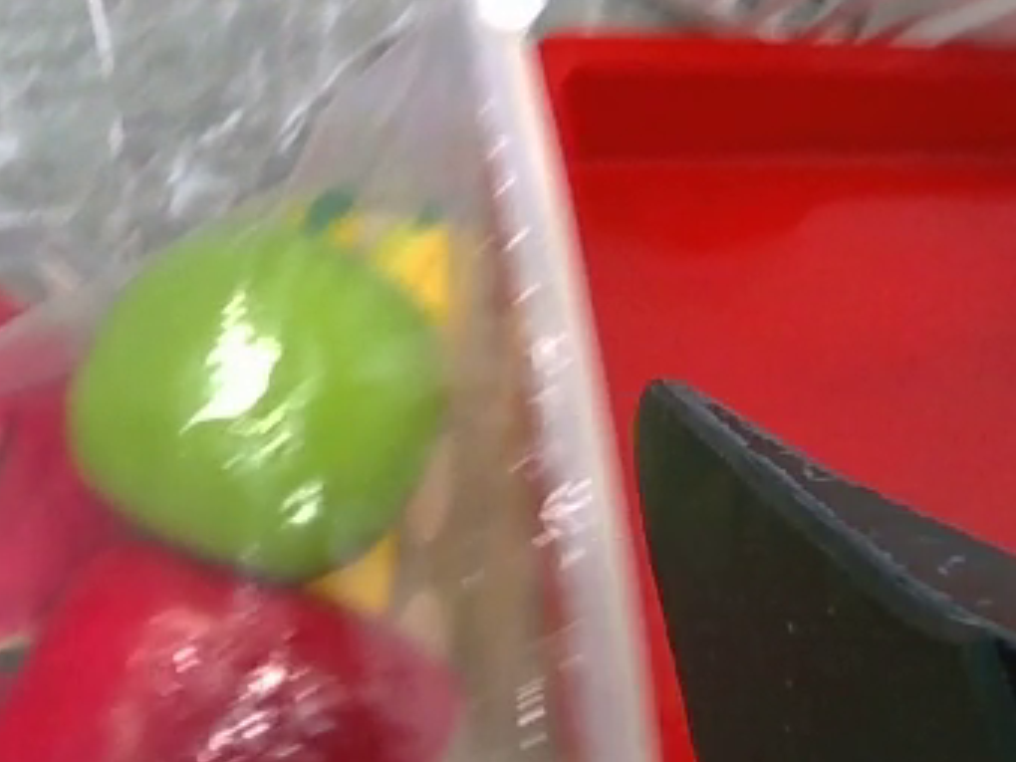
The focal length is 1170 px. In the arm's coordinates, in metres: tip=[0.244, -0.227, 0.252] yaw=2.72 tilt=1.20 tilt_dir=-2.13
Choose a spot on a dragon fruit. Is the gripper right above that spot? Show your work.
Dragon fruit: pixel (186, 733)
Going straight down, the gripper lands at: (159, 478)
Offset right in the image ~ 0.008 m
Offset up in the image ~ -0.048 m
Image right, in the arm's axes = (cos(yaw), sin(yaw)) = (cos(2.72), sin(2.72)) = (-0.912, 0.409)
Image up, in the arm's axes = (-sin(yaw), cos(yaw)) = (-0.409, -0.912)
Move = offset right * image right + offset up * image up = 0.008 * (-0.912, 0.409) + (-0.048) * (-0.409, -0.912) = (0.012, 0.047) m
New position = tip + move = (0.244, -0.227) + (0.012, 0.047) = (0.256, -0.180) m
Distance to move = sqrt(0.012**2 + 0.047**2) = 0.049 m
Lined up (within 0.02 m)? 0.049 >= 0.02, so no
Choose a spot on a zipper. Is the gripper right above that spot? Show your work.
Zipper: pixel (548, 437)
Going straight down, the gripper lands at: (159, 478)
Offset right in the image ~ 0.079 m
Offset up in the image ~ 0.011 m
Image right, in the arm's axes = (cos(yaw), sin(yaw)) = (cos(2.72), sin(2.72)) = (-0.912, 0.409)
Image up, in the arm's axes = (-sin(yaw), cos(yaw)) = (-0.409, -0.912)
Move = offset right * image right + offset up * image up = 0.079 * (-0.912, 0.409) + 0.011 * (-0.409, -0.912) = (-0.077, 0.022) m
New position = tip + move = (0.244, -0.227) + (-0.077, 0.022) = (0.167, -0.205) m
Distance to move = sqrt((-0.077)**2 + 0.022**2) = 0.080 m
Lined up (within 0.02 m)? 0.080 >= 0.02, so no
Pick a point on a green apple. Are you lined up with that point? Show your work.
Green apple: pixel (255, 395)
Going straight down, the gripper lands at: (159, 478)
Offset right in the image ~ 0.017 m
Offset up in the image ~ 0.018 m
Image right, in the arm's axes = (cos(yaw), sin(yaw)) = (cos(2.72), sin(2.72)) = (-0.912, 0.409)
Image up, in the arm's axes = (-sin(yaw), cos(yaw)) = (-0.409, -0.912)
Move = offset right * image right + offset up * image up = 0.017 * (-0.912, 0.409) + 0.018 * (-0.409, -0.912) = (-0.023, -0.009) m
New position = tip + move = (0.244, -0.227) + (-0.023, -0.009) = (0.221, -0.236) m
Distance to move = sqrt((-0.023)**2 + (-0.009)**2) = 0.025 m
Lined up (within 0.02 m)? 0.025 >= 0.02, so no
